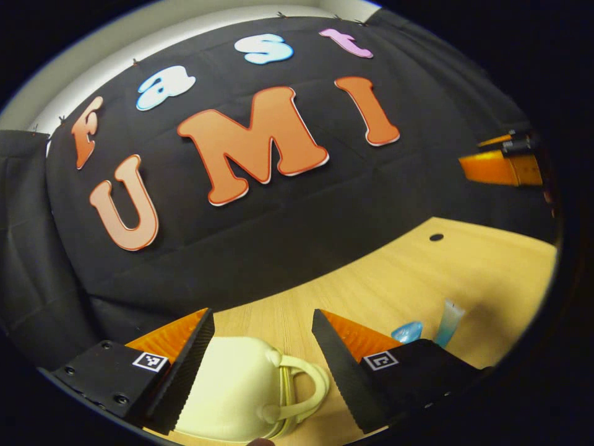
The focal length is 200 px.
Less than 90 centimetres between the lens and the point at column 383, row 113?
yes

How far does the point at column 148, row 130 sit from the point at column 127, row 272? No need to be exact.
It comes to 60 centimetres.

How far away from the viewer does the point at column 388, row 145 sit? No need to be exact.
It's 59 centimetres away.

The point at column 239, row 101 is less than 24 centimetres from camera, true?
no

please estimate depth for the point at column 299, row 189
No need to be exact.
The depth is 59 centimetres.

